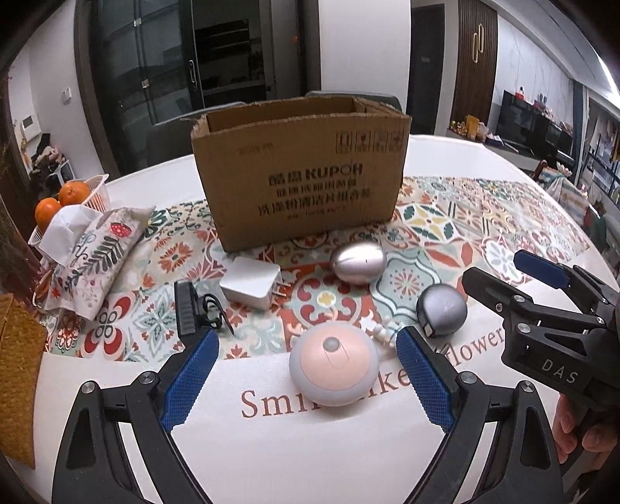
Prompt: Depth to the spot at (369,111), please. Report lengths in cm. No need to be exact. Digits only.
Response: 28

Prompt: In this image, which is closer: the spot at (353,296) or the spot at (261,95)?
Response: spot at (353,296)

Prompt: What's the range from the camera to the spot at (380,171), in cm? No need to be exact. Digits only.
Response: 25

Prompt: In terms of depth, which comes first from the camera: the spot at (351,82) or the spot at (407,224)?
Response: spot at (407,224)

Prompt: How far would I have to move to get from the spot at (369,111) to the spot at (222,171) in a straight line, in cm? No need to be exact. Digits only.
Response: 23

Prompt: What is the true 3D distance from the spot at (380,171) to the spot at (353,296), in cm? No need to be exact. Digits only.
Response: 14

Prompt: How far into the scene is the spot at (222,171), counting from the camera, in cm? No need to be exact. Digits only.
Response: 20

